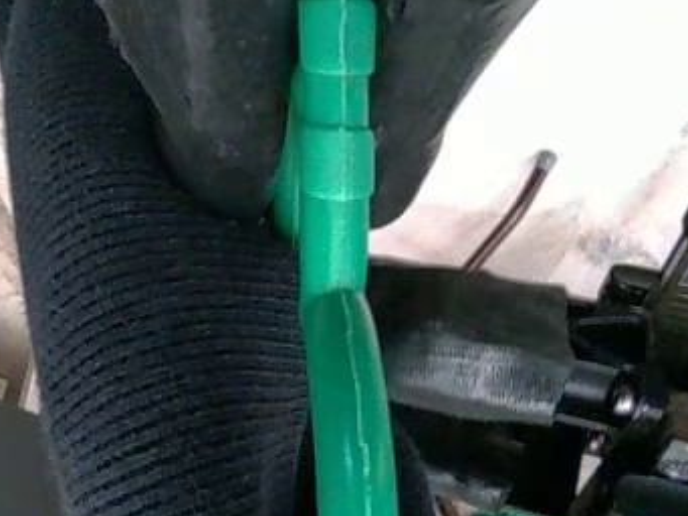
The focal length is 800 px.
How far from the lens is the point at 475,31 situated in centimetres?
6.2

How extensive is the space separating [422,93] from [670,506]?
0.117m

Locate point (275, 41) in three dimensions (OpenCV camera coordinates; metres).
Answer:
(-0.005, -0.016, 0.059)

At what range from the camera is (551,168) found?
3.860 feet

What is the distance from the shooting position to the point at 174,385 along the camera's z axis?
0.242ft

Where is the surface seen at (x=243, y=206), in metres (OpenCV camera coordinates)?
(-0.010, -0.005, 0.077)

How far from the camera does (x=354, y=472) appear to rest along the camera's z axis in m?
0.061

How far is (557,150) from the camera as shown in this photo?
116.4 centimetres

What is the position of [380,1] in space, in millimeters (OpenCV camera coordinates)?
(2, -19, 60)

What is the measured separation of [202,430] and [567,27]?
1.011m

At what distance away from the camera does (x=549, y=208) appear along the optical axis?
1.266 meters

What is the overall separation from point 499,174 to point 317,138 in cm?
116.4

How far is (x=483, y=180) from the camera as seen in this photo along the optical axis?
1214 millimetres

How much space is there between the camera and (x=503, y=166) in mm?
1190

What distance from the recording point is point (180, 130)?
0.217ft
